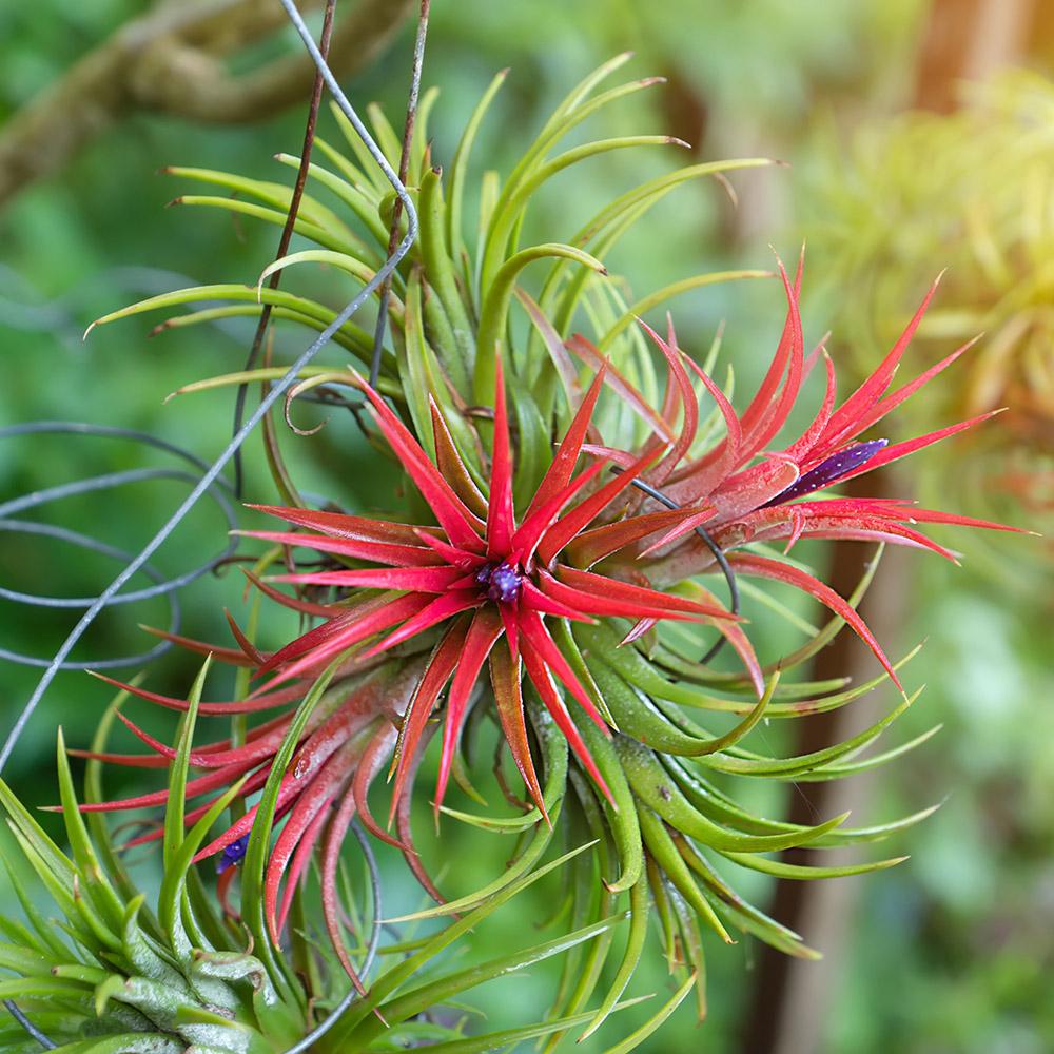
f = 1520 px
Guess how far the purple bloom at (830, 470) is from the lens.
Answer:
about 245 mm
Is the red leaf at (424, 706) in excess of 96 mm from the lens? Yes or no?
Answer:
yes
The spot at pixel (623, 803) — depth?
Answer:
about 246 mm
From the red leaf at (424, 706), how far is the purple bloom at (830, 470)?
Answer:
about 76 mm
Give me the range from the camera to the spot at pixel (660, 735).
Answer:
about 249 mm
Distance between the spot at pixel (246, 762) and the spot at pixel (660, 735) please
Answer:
about 69 mm
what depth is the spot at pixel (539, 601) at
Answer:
about 223 mm
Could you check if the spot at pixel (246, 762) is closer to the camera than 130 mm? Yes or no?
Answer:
no
